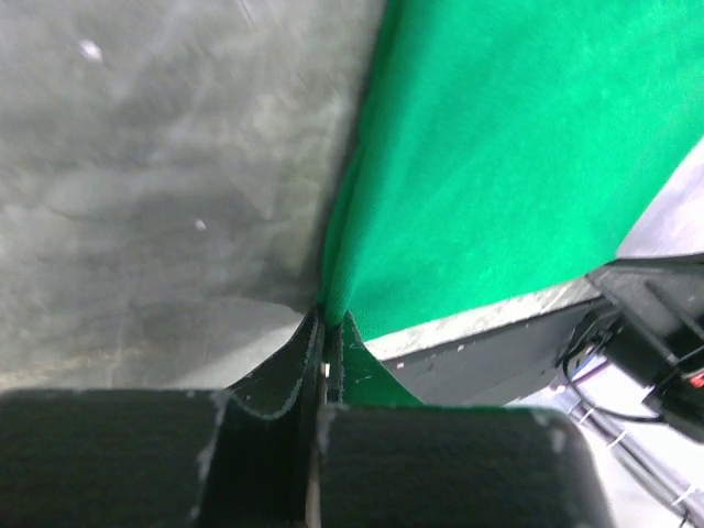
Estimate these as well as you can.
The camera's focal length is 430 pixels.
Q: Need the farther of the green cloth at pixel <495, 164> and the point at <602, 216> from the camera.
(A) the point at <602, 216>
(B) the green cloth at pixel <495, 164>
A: A
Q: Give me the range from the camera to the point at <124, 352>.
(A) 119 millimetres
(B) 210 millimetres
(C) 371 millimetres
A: A
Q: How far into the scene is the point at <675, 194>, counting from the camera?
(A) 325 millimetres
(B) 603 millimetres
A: A
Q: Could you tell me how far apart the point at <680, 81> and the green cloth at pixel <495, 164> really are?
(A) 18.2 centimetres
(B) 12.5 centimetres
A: B
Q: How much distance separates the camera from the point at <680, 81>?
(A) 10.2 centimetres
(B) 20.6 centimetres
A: B
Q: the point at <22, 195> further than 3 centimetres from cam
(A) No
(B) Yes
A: B
